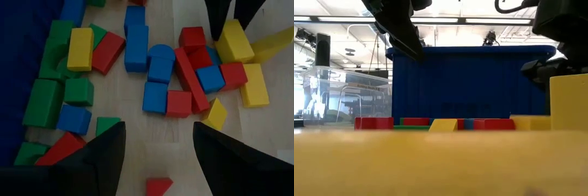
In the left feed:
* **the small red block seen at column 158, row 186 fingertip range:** 11 cm
